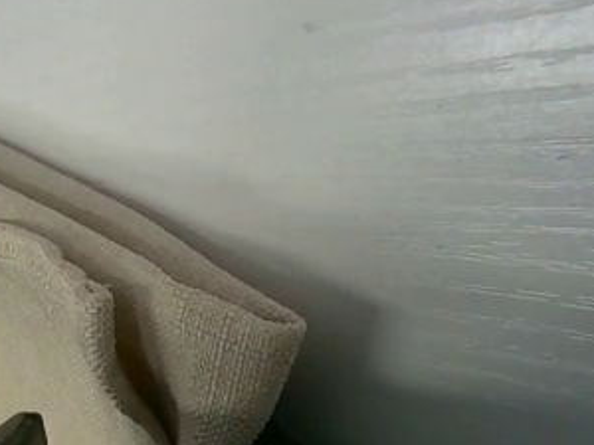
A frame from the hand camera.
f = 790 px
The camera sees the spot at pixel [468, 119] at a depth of 9.8 cm.
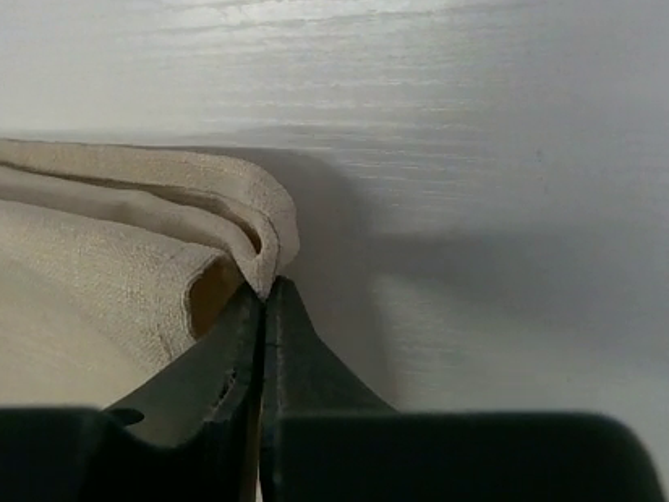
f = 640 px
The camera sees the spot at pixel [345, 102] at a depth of 14.7 cm.
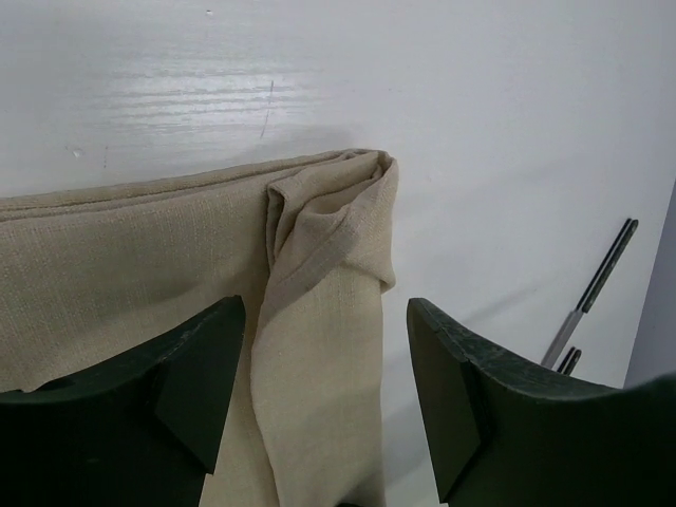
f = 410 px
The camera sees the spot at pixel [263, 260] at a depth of 18.2 cm.
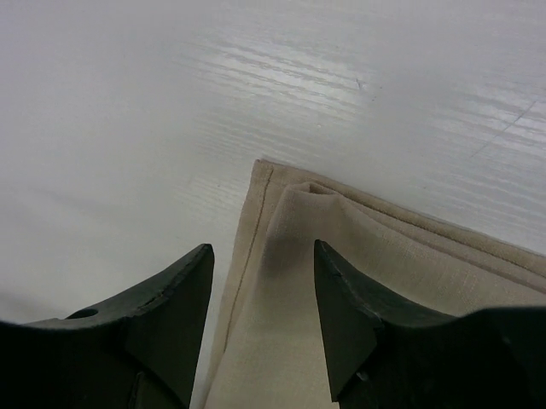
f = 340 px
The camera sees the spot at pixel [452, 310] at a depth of 16.5 cm.
